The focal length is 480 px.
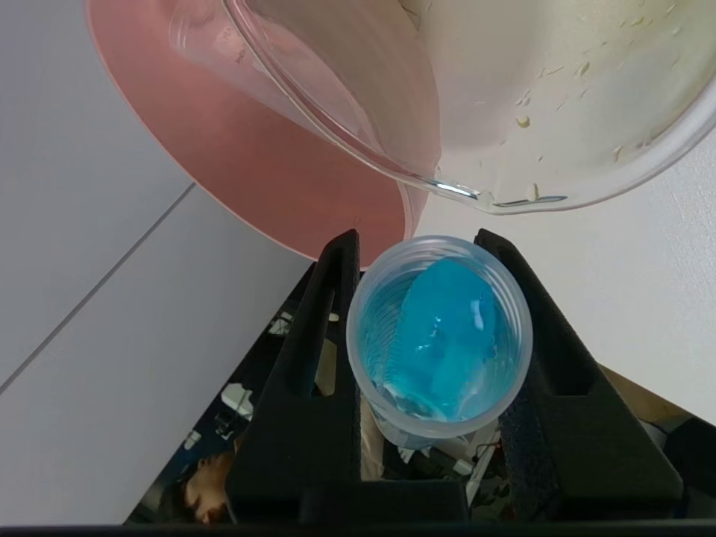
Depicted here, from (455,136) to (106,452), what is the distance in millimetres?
433

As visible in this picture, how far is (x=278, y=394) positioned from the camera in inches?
3.12

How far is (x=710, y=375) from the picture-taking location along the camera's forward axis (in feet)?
0.906

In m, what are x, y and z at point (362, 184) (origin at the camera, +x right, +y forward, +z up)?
(0.003, 0.251, 0.044)

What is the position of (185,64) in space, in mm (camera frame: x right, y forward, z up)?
(-81, 230, 97)

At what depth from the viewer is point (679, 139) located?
0.195 ft

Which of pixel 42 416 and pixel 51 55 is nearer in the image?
pixel 51 55

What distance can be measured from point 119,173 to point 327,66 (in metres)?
0.247

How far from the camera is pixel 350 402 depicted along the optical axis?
0.078 meters

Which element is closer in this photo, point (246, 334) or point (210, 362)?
point (210, 362)

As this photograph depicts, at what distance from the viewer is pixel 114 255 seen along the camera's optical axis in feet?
1.176

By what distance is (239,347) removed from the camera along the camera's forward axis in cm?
64.6

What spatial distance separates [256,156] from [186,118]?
3.9cm

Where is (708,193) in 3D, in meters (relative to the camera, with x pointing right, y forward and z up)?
(0.139, 0.182, 0.030)

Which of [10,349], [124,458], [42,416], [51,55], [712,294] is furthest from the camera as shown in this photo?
[124,458]

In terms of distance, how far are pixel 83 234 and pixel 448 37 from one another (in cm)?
26.2

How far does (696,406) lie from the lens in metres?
0.312

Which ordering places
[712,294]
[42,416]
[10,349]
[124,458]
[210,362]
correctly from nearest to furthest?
1. [712,294]
2. [10,349]
3. [42,416]
4. [124,458]
5. [210,362]

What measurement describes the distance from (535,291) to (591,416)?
29mm

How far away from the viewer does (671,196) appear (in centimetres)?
19.3

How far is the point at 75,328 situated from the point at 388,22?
12.65 inches

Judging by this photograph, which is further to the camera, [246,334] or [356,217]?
[246,334]

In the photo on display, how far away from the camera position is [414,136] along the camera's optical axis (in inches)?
6.25
